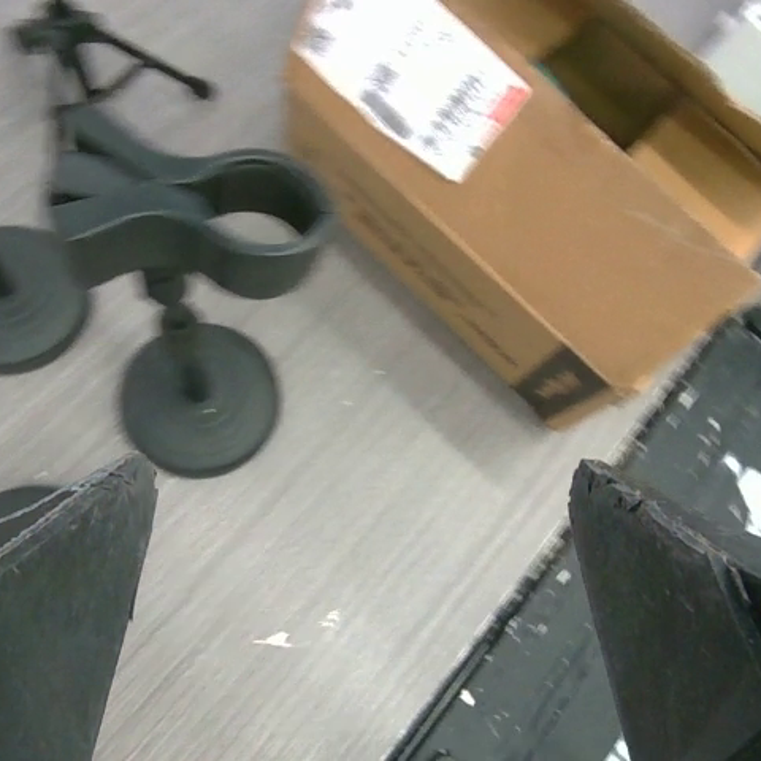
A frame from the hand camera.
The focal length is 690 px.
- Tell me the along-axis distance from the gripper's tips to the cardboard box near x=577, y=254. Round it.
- 21 cm
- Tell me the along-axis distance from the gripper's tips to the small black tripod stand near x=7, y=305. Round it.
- 26 cm
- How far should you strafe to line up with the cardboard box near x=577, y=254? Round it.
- Right 11 cm
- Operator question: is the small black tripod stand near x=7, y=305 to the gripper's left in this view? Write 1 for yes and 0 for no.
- 1
